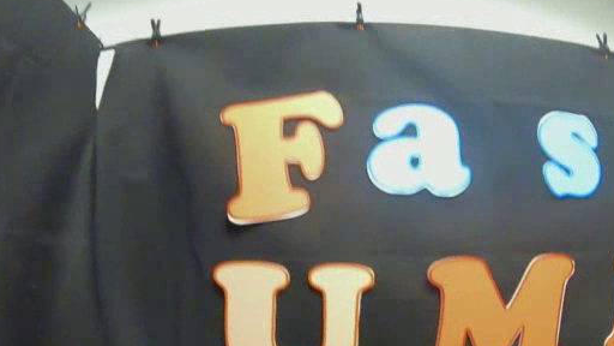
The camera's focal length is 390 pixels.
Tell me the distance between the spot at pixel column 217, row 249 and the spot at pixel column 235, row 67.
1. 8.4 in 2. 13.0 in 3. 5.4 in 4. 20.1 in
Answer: 4
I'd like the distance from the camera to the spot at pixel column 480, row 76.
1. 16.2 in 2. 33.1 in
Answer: 2
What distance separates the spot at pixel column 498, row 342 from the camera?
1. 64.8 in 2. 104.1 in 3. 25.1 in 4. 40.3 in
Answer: 3
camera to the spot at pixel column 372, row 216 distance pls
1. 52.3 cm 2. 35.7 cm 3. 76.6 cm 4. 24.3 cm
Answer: 3
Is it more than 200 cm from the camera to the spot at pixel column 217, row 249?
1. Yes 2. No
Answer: 2
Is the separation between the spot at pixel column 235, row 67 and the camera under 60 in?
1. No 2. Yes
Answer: 2
